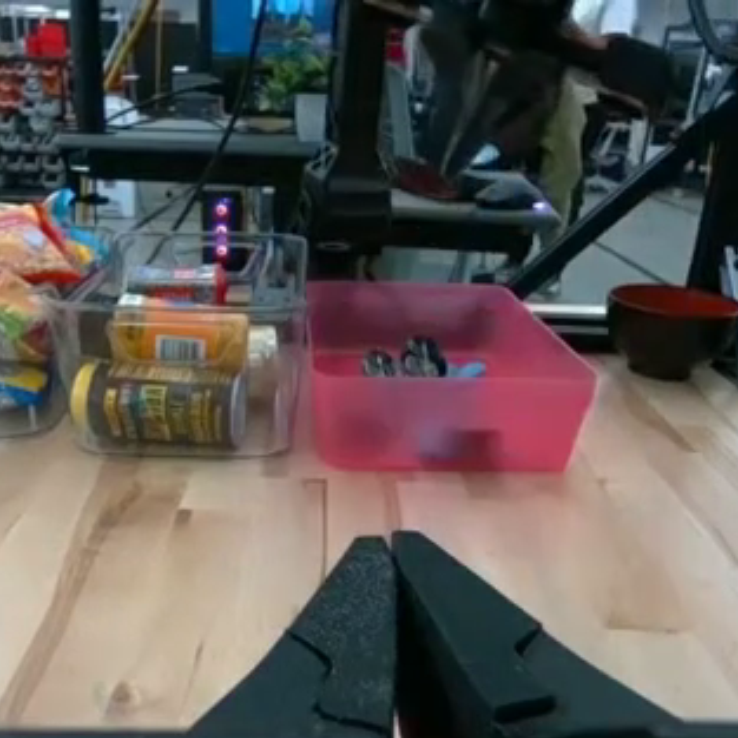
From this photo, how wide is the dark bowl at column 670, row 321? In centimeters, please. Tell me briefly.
Just about 10.1 cm.
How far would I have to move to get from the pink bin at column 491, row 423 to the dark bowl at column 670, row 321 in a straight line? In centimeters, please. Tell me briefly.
About 25.4 cm.
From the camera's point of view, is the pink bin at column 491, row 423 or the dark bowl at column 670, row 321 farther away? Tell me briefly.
The dark bowl is further away.
